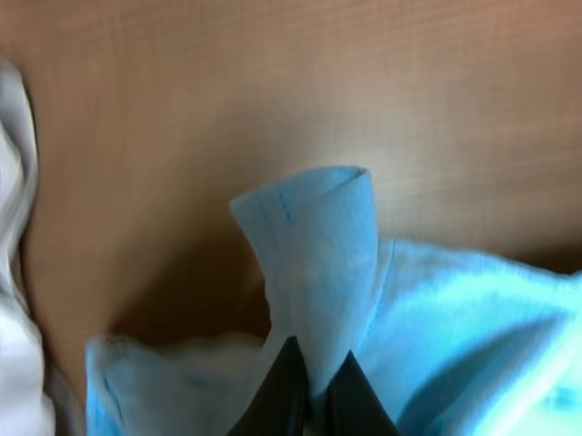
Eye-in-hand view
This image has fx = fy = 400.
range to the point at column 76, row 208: 10 inches
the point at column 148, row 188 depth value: 10 inches
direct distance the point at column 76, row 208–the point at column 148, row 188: 2 inches
